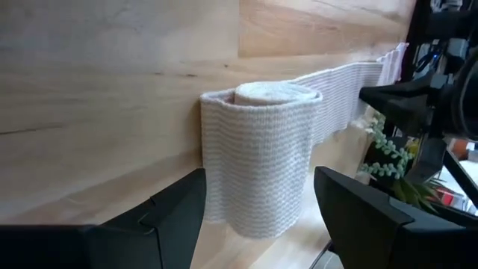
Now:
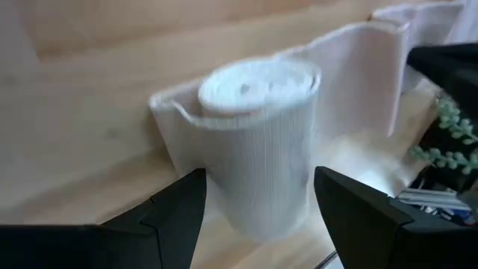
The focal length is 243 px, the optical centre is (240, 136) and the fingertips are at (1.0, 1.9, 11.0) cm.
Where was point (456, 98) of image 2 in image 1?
[389, 118]
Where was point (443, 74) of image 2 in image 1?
[380, 103]
